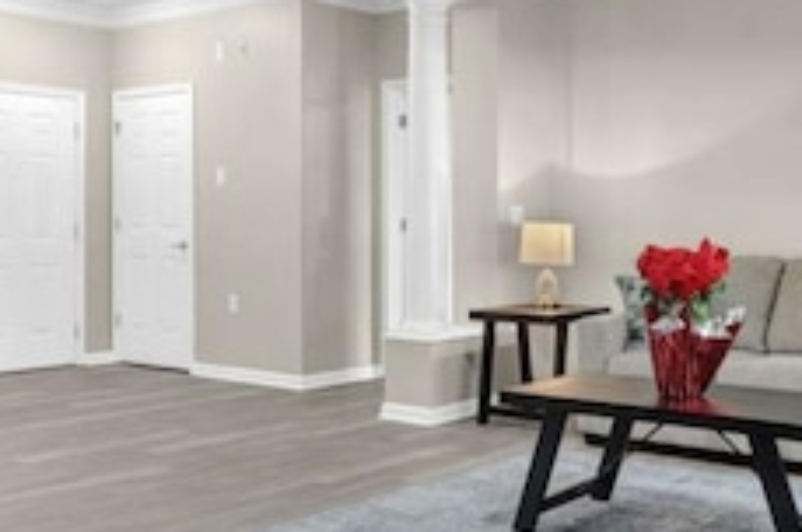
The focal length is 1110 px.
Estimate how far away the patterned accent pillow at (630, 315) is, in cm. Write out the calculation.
Opposite edges: (627, 273), (636, 346)
Real size ≈ 35.8 cm
Apparent size = √((636 − 627)² + (346 − 273)²) = 74 px
Depth = focal length × real size ÷ apparent size = 1110 × 35.8 ÷ 74 = 537.0 cm
